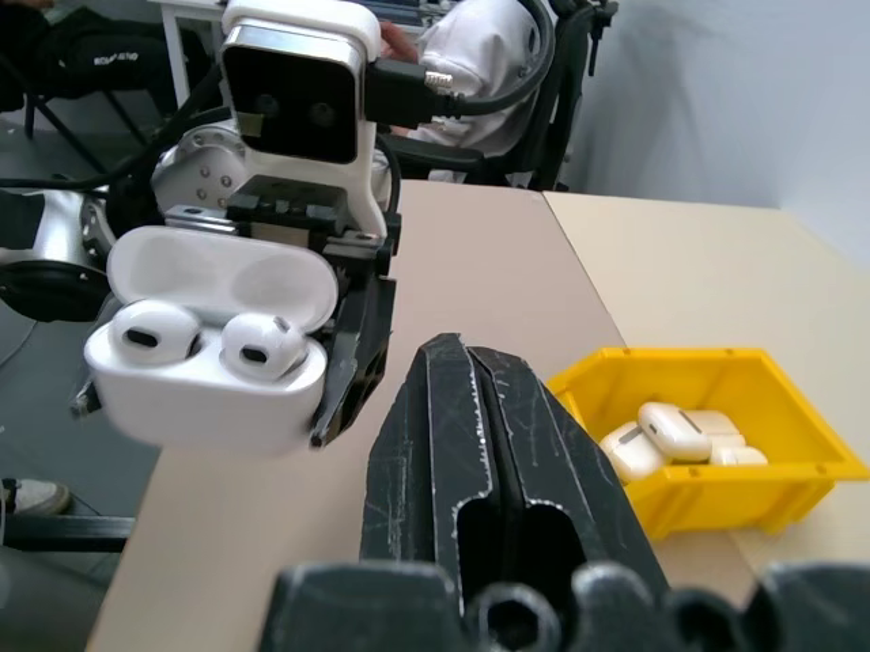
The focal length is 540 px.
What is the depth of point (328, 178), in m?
0.182
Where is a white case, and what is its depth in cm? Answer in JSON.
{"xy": [188, 404], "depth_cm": 12.4}
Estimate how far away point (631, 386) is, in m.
0.363
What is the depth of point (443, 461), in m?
0.062
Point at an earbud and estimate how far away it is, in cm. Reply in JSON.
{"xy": [264, 345], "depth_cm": 11.6}
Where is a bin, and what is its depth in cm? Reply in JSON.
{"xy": [741, 383], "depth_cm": 37.6}
